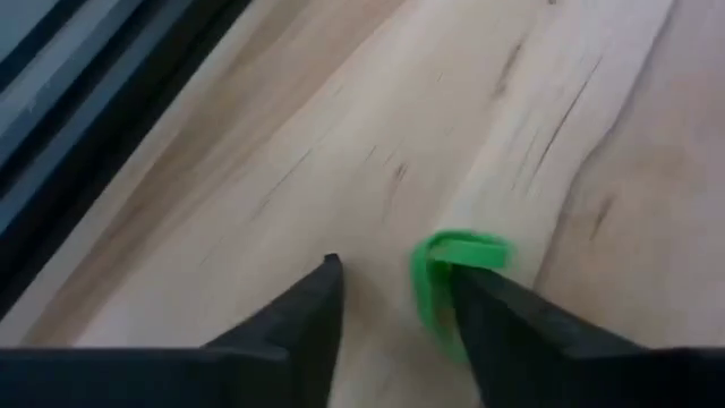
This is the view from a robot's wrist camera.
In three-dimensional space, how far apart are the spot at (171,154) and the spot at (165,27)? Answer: 0.039 m.
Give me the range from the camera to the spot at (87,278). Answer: 0.112 m.
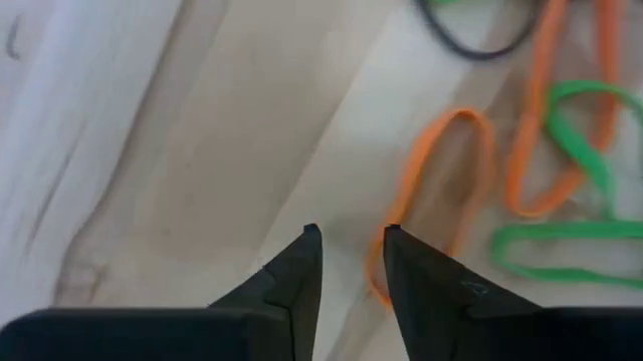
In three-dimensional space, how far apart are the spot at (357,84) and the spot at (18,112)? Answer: 0.106 m.
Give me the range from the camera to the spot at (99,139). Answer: 0.103 m.
